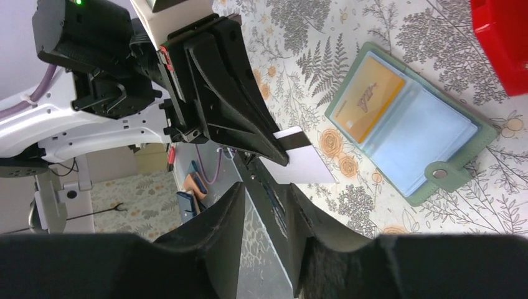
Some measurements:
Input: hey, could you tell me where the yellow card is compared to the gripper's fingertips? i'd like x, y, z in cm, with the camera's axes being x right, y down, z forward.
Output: (12.1, -9.3, 14.3)
